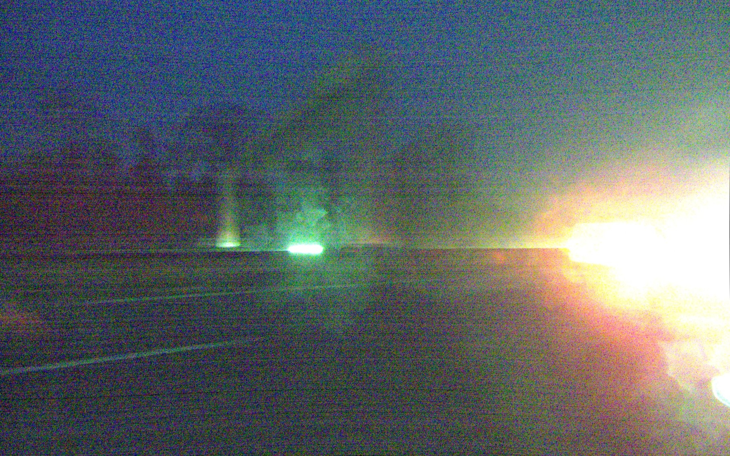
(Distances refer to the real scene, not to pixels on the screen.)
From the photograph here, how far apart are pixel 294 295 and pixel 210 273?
261cm

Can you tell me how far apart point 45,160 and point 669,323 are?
166ft

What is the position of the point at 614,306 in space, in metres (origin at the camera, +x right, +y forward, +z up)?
(4.99, 7.57, -1.47)

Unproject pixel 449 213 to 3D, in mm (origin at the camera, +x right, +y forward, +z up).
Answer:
(14914, 67914, 3043)

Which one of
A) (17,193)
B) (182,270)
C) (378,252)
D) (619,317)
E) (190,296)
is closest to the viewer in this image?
(619,317)

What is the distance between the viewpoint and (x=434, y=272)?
42.2 feet

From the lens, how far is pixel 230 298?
25.1 feet

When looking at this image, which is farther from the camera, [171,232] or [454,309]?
[171,232]

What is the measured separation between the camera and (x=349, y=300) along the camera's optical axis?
768 cm

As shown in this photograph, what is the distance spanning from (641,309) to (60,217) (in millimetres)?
50557

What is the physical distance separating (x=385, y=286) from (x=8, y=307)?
763 centimetres

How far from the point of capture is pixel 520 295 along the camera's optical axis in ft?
28.7

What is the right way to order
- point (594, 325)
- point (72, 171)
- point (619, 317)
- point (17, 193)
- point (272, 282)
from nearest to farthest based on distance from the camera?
point (594, 325), point (619, 317), point (272, 282), point (17, 193), point (72, 171)

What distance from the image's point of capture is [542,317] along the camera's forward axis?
21.6 feet

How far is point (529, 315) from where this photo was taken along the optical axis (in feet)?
21.8

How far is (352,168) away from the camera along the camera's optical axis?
13.1 m

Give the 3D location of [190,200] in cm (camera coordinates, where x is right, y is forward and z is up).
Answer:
(-1948, 4113, 315)

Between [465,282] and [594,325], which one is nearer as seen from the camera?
[594,325]

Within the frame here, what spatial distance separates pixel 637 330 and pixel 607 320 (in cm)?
48

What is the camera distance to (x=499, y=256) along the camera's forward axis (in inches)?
586

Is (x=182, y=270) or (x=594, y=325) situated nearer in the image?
(x=594, y=325)

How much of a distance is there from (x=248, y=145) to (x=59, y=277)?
20348 millimetres

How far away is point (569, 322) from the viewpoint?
6256mm
